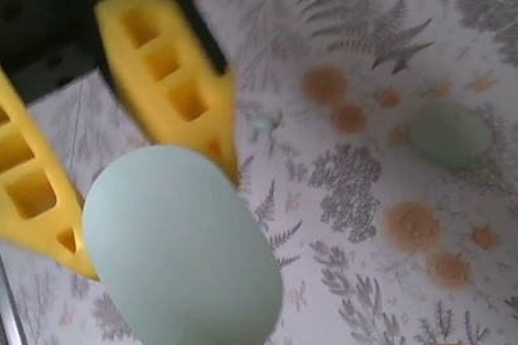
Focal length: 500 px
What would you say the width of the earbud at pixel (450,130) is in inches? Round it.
2 inches.

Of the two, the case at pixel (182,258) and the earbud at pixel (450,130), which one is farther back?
The earbud.

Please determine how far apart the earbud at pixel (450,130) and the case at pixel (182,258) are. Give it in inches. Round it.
14 inches.

